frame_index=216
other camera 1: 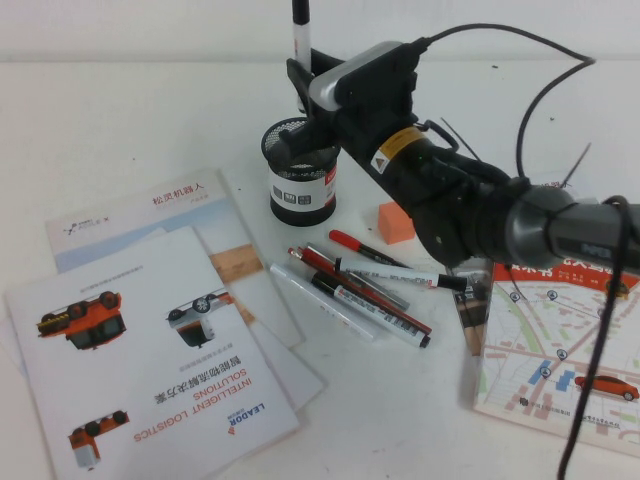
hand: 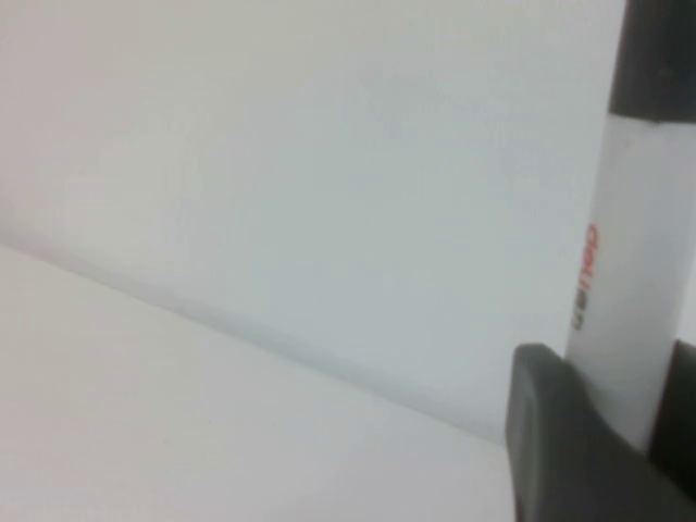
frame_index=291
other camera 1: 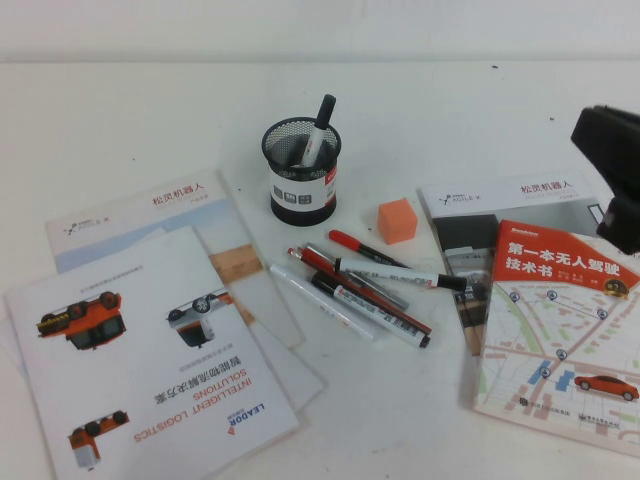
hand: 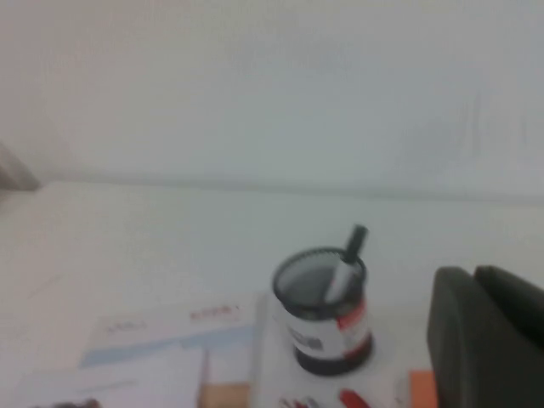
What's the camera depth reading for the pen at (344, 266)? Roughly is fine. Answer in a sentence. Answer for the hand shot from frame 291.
Seen from the camera, the pen at (344, 266) lies at a depth of 53 cm.
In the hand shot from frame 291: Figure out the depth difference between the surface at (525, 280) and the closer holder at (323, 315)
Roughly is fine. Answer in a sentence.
With the holder at (323, 315) set to zero depth, the surface at (525, 280) sits at 11 cm.
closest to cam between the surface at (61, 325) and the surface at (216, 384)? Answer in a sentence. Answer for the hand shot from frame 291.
Between the surface at (61, 325) and the surface at (216, 384), the one that comes first in depth is the surface at (216, 384).
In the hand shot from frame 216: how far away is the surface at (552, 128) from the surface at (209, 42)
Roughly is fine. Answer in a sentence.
The segment joining the surface at (209, 42) and the surface at (552, 128) has a length of 29 cm.
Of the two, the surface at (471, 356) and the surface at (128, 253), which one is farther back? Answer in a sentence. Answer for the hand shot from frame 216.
Comparing the surface at (471, 356) with the surface at (128, 253), the object at greater depth is the surface at (128, 253).
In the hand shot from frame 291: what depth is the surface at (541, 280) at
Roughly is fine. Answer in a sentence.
In camera coordinates, the surface at (541, 280) has a depth of 58 cm.
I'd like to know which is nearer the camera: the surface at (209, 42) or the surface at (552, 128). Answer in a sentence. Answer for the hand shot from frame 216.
Looking at the surface at (209, 42) and the surface at (552, 128), the camera sits closer to the surface at (552, 128).
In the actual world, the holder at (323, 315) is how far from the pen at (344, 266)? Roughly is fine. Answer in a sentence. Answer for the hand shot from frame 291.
A straight line from the holder at (323, 315) to the pen at (344, 266) would be 7 cm long.
